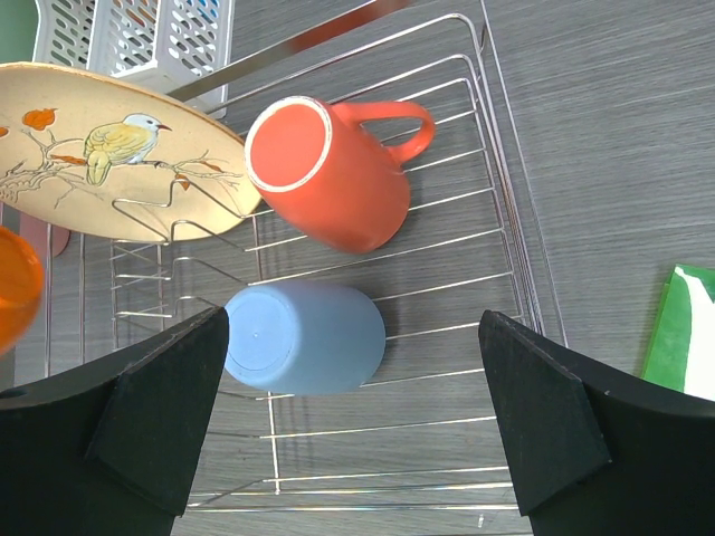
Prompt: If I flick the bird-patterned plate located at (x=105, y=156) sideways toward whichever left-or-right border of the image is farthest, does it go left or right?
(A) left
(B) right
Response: (B) right

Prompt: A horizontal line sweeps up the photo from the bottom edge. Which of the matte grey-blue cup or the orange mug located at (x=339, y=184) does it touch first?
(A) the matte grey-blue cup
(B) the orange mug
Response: (A) the matte grey-blue cup

